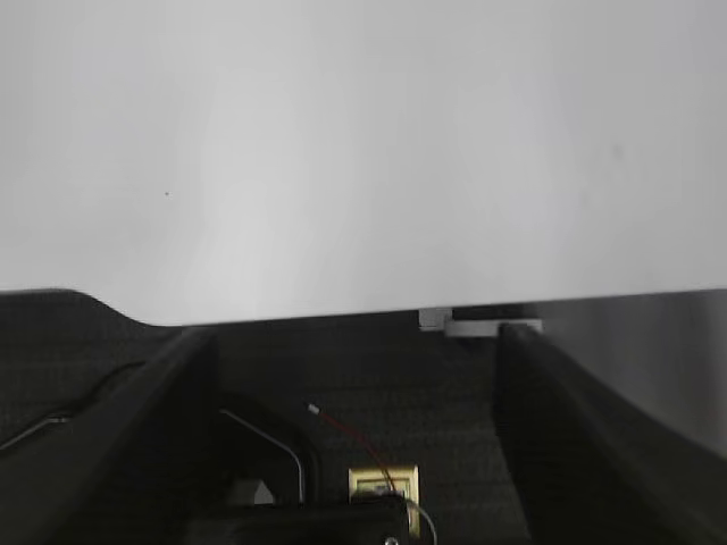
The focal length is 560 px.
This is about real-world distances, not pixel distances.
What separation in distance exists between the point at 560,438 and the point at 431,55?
0.282 m

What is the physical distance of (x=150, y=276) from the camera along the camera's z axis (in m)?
0.305

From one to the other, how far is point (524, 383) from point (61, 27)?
336 mm

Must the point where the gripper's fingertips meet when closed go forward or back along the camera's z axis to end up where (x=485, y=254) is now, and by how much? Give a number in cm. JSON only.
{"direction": "forward", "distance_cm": 19.4}

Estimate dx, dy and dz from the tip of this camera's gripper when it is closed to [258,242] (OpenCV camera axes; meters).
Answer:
(-0.059, -0.031, 0.189)

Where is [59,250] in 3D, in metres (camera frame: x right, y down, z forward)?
(-0.166, -0.001, 0.305)

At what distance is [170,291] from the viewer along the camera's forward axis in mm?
304

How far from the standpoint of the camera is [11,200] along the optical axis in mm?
307

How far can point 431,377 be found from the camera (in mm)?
1102

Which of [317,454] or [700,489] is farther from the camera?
[317,454]

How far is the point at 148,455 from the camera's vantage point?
83 millimetres

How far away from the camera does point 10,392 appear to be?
108.4cm

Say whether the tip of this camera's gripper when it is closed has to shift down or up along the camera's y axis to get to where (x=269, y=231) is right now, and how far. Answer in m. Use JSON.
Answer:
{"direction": "up", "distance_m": 0.037}

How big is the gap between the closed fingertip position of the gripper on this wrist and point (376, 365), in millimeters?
1000

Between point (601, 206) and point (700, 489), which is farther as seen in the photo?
point (601, 206)

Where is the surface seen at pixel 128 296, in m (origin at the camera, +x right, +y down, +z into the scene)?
(-0.128, 0.024, 0.303)

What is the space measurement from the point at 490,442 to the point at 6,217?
0.976m

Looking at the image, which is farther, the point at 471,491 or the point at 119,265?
the point at 471,491

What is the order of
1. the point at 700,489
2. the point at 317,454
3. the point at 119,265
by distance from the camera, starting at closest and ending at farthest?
the point at 700,489
the point at 119,265
the point at 317,454

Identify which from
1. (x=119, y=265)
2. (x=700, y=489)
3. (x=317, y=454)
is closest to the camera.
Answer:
(x=700, y=489)

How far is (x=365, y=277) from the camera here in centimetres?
31.1

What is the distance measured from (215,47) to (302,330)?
32.63 inches

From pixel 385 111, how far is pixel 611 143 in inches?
5.25

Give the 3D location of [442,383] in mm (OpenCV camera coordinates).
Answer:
(151, 259, 1101)

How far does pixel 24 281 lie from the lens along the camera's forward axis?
0.302 meters

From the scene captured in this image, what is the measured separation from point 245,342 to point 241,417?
0.142 meters

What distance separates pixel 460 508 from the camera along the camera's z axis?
1.069 meters
